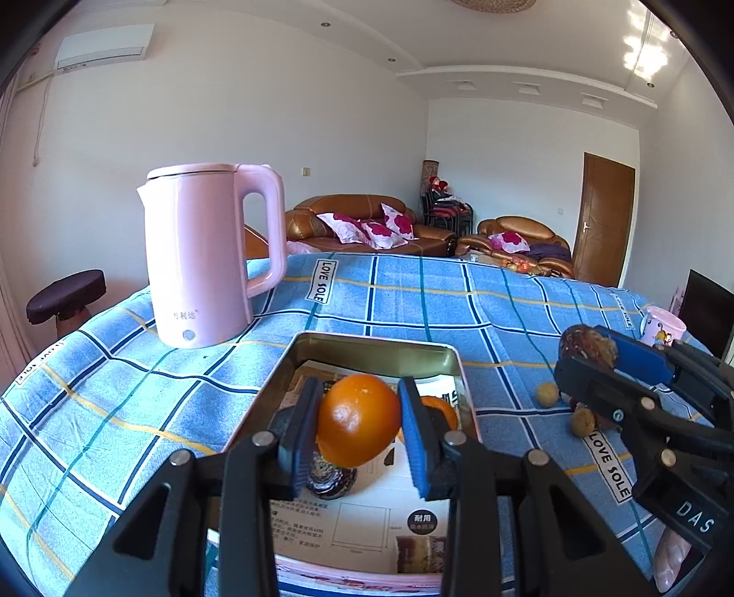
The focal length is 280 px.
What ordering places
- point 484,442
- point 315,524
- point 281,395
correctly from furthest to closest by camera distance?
point 281,395
point 484,442
point 315,524

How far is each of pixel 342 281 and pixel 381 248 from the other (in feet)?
6.92

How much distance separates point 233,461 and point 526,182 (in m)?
4.52

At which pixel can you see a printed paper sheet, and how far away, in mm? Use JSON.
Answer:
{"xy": [363, 524], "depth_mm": 137}

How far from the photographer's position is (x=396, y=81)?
2984mm

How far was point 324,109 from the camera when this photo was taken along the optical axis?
7.835 feet

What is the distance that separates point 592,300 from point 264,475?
1.987ft

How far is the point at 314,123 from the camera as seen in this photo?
236.7cm

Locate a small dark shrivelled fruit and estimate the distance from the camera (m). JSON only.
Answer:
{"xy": [330, 478], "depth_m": 0.147}

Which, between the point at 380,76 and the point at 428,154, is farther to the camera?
the point at 428,154

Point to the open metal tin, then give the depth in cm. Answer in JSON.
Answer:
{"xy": [372, 349], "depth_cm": 26.1}

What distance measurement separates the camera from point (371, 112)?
288.0 centimetres

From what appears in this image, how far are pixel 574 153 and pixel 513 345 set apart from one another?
4407 mm

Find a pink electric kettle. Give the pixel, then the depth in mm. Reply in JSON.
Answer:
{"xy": [207, 253], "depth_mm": 280}

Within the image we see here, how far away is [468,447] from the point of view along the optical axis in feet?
0.24

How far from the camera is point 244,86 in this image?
5.459 ft

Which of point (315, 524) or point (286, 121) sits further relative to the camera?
point (286, 121)

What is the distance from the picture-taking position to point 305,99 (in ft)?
7.10

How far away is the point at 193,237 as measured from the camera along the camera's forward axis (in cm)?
26.6

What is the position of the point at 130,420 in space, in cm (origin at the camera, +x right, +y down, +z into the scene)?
(-20.6, 9.7, 17.8)

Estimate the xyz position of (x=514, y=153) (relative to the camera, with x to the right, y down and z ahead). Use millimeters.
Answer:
(2327, -2399, 3219)
